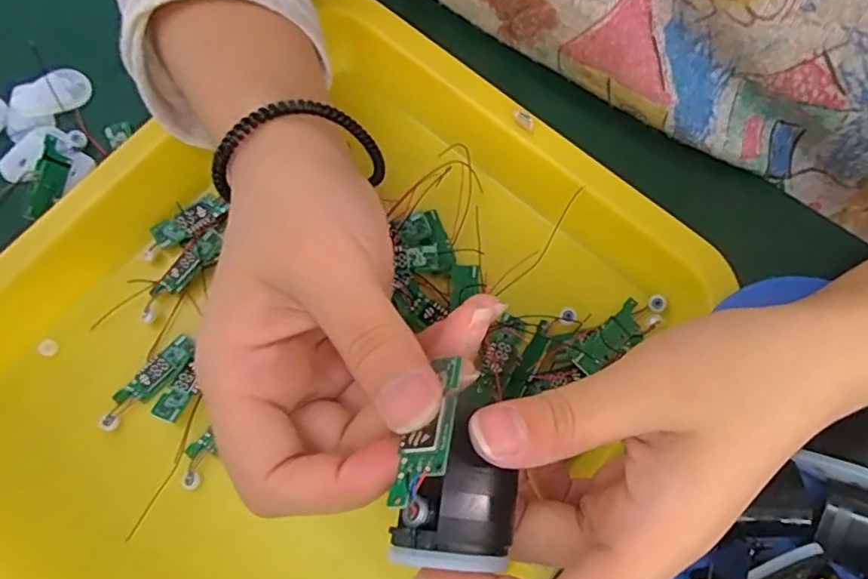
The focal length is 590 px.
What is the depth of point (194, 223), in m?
0.28
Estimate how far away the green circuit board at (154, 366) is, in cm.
27.0
